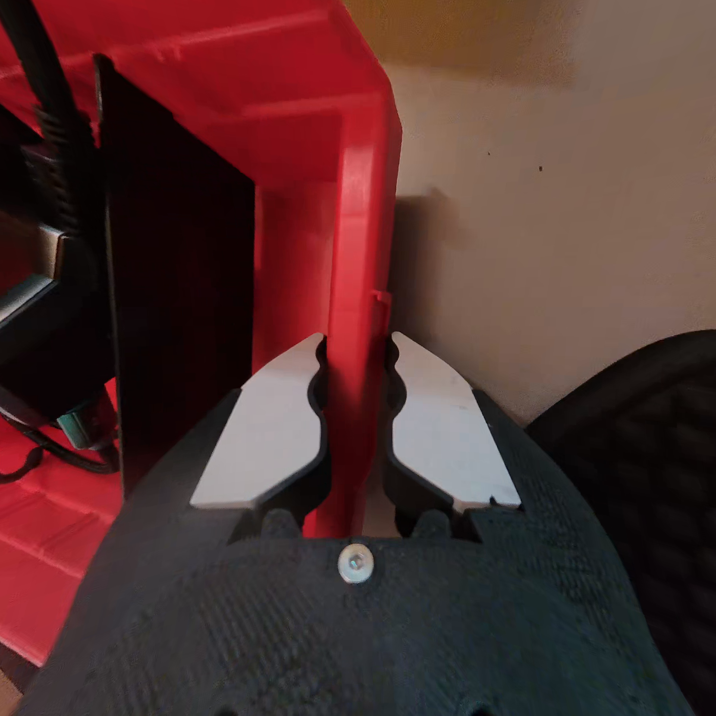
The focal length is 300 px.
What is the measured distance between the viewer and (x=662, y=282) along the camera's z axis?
4.70 inches

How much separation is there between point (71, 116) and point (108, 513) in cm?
18.8

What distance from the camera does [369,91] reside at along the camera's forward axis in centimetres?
9.0

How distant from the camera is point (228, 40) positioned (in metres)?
0.078

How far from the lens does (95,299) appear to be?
0.344ft

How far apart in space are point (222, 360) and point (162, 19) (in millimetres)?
112

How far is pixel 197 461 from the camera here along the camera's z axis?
0.233 feet

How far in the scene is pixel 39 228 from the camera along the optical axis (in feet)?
0.287

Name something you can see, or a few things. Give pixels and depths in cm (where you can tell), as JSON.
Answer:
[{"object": "beige table", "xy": [562, 194], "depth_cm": 12.5}, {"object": "black switch box", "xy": [35, 329], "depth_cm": 9.3}, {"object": "black divider", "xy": [174, 271], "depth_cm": 11.4}, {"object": "red bin", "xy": [271, 116], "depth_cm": 10.3}, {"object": "black cable", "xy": [50, 97]}]

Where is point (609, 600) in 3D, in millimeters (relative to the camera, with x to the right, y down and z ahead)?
(41, 40, 49)

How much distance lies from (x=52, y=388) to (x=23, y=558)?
113 millimetres

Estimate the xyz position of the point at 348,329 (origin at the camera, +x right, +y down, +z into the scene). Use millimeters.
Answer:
(-4, -10, 107)

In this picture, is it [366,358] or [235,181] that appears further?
[235,181]

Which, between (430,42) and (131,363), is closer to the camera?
(131,363)

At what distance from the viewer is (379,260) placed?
4.22 inches

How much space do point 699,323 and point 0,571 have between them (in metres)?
0.319

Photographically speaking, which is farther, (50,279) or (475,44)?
(475,44)

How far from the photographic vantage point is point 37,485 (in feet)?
0.607
